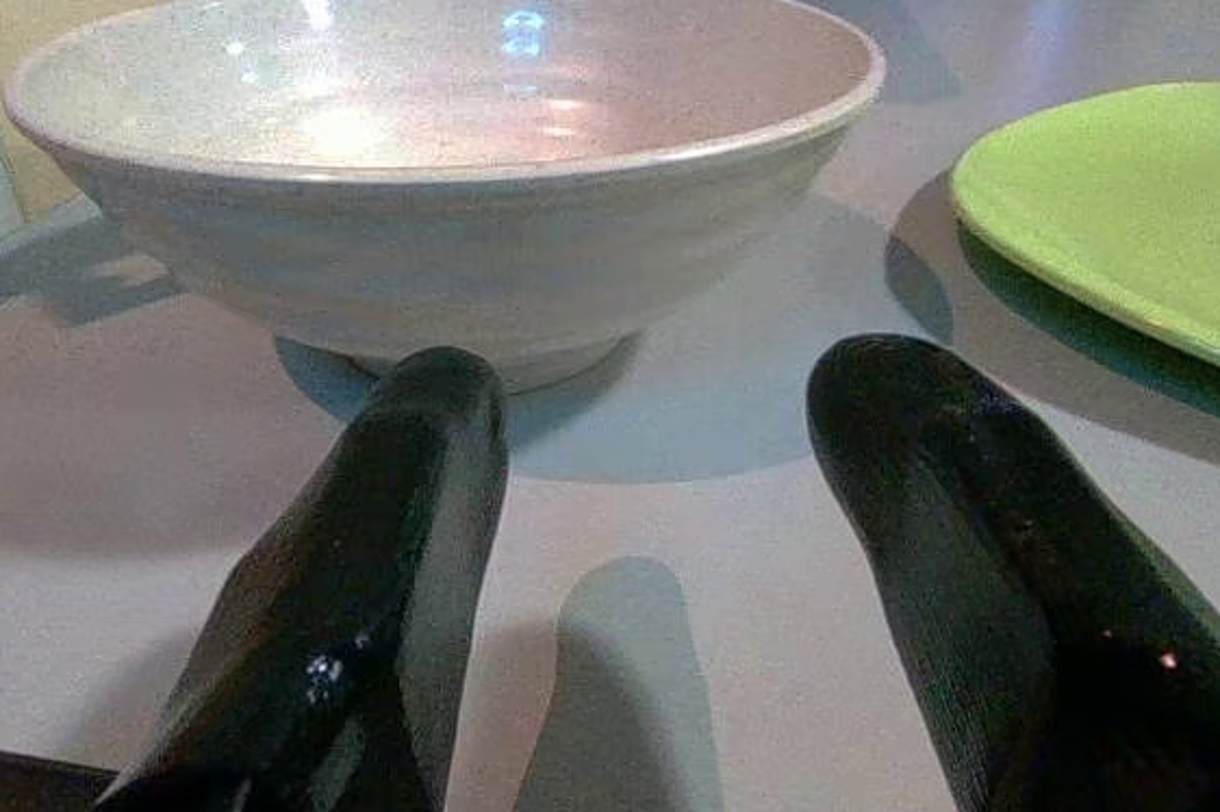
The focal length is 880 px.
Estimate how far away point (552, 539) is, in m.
0.149
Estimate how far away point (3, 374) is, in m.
0.195
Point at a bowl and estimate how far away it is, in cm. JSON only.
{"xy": [456, 133], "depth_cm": 23.6}
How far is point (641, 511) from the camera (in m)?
0.155
